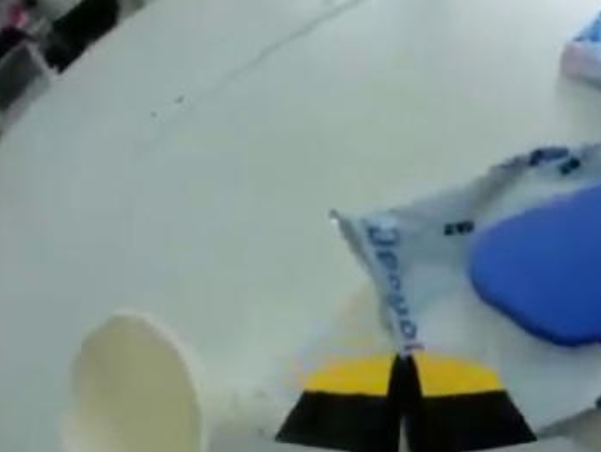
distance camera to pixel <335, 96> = 26.1 centimetres
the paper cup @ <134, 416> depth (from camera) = 10.2 centimetres
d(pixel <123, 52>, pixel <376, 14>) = 46.2 centimetres
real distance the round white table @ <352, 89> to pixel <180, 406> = 23.5 centimetres
